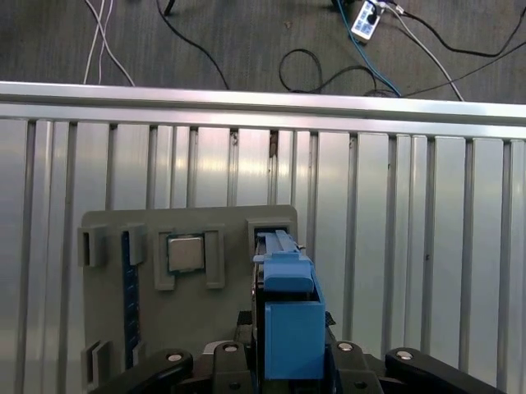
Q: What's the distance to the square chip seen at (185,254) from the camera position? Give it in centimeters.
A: 30.2
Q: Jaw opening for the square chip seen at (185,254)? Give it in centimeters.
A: 3.2
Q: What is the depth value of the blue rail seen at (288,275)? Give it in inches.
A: 4.7
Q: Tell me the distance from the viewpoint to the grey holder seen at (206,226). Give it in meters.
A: 0.307
